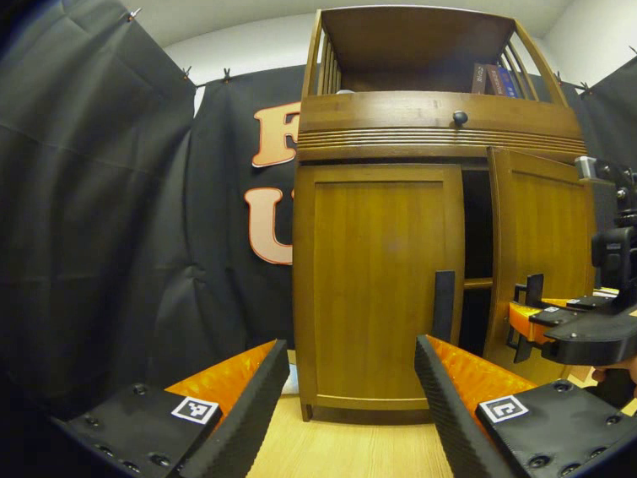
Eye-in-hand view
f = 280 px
From the camera, how far is the round knob at column 459, row 117? A rough figure will do. Don't use digits. Thirty-six centimetres
how far away is the cabinet at column 382, row 283 from the round knob at column 459, row 117
A rough figure will do. Don't use digits. Thirty-three centimetres
Please tell me the depth of the cabinet at column 382, row 283 as seen from the camera. A rough figure will do. Don't use digits. Thirty-eight centimetres
I need to know which of the point at column 432, row 219 and the point at column 186, row 116 is farther from the camera. The point at column 186, row 116
The point at column 285, row 321 and the point at column 387, row 116: which is further from the camera? The point at column 285, row 321
Depth of the point at column 156, row 83 from the viewer? A rough figure will do. Don't use digits. Ninety-four centimetres
How far back from the lens is the point at column 472, row 383? A rough figure will do. Don't use digits. Nine centimetres
What's the depth of the point at column 175, row 285 in this frame? A rough figure will do. Don't use digits. One hundred one centimetres
